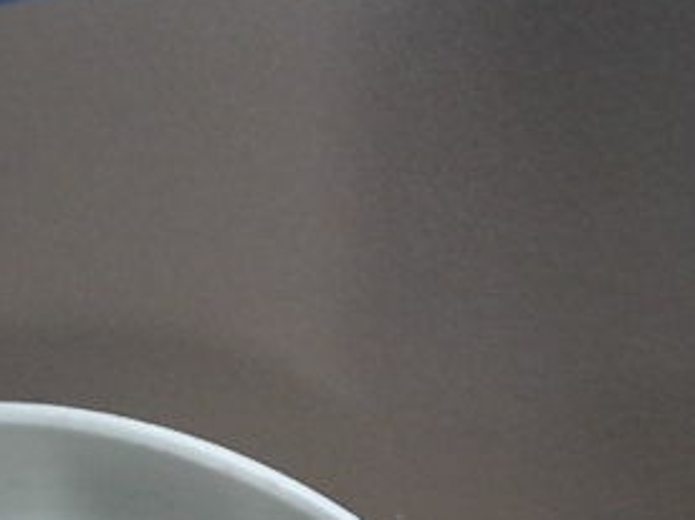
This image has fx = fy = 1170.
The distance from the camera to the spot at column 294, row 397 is 18.9 centimeters.
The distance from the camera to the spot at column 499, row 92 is 18.6 centimeters.
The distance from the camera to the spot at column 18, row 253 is 20.3 centimeters.
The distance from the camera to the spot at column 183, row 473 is 17.4 centimeters.
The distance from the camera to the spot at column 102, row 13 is 20.4 centimeters.
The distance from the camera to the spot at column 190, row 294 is 19.5 centimeters.
